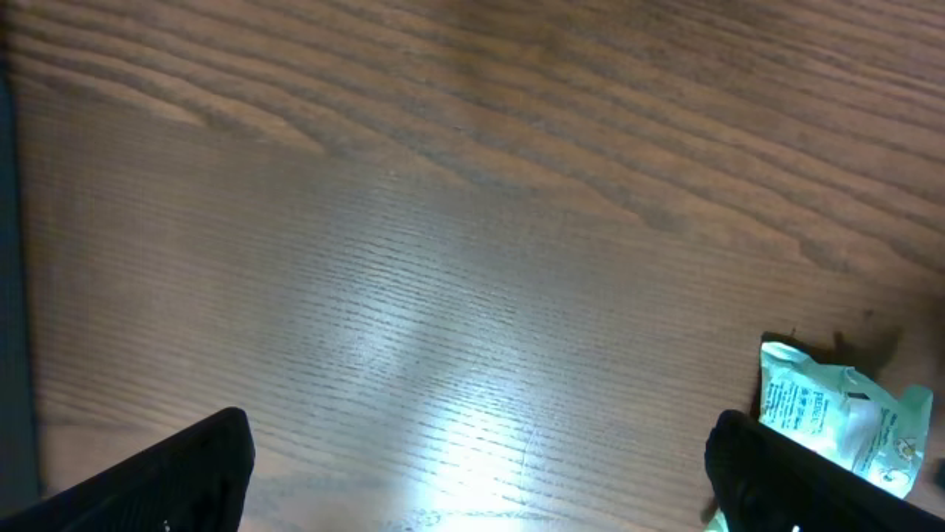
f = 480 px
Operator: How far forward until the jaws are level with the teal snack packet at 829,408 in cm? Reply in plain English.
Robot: Projected onto the approach axis, the distance from the fingertips to the teal snack packet at 829,408 comes to 10.3 cm.
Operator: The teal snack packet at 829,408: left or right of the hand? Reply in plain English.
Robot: To line up with the teal snack packet at 829,408, the gripper must shift right.
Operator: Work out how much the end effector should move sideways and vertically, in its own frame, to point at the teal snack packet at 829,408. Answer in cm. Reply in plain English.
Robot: The sideways and vertical offset from the gripper's axis to the teal snack packet at 829,408 is 17.1 cm to the right and 8.9 cm down.
